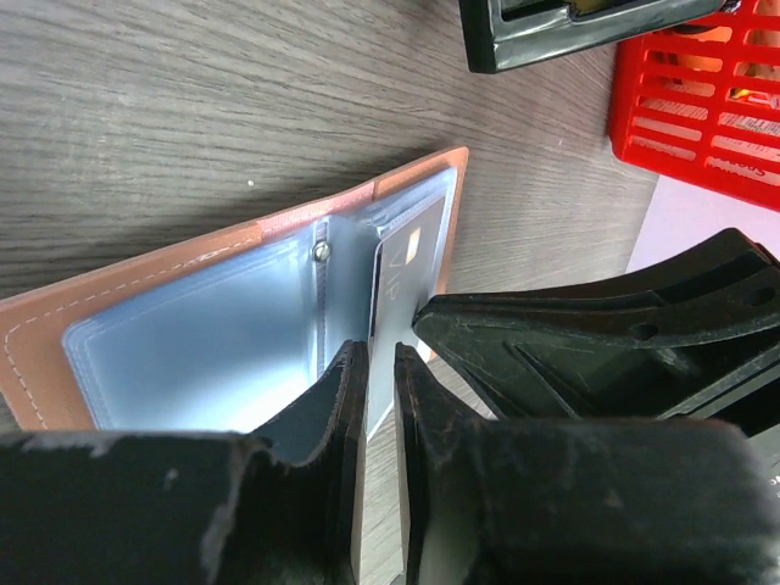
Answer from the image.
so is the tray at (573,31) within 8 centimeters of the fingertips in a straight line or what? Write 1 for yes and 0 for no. 0
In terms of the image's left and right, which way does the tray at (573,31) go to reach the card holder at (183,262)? left
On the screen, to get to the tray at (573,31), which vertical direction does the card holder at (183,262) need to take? up
